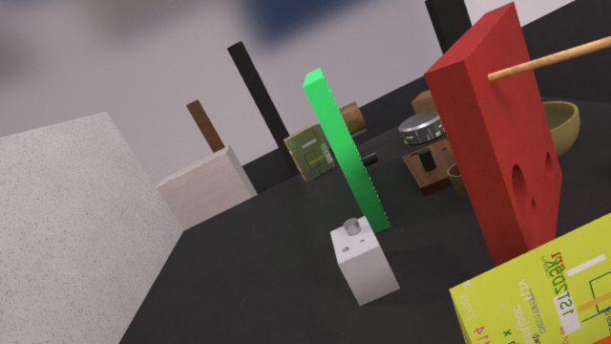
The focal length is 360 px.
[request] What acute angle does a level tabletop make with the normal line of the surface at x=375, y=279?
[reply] 0°
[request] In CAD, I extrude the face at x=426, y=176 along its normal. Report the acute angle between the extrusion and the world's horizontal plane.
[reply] 89°
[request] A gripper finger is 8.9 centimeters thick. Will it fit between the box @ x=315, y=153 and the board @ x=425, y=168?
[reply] yes
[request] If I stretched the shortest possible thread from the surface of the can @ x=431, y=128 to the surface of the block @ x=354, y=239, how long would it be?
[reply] 29.8 centimeters
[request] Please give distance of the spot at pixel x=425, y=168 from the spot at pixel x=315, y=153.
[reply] 28.0 centimeters
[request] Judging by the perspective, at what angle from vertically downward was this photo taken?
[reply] 74°
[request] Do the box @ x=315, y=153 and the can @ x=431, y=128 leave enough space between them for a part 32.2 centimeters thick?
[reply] no
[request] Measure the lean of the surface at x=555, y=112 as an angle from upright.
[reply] 8°
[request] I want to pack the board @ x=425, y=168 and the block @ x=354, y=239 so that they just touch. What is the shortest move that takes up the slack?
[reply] 11.4 centimeters
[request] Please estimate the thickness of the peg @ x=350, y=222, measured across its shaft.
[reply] 1.5 centimeters
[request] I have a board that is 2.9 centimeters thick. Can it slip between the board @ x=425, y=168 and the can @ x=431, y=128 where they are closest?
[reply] yes
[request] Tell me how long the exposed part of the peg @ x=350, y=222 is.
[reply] 1.1 centimeters
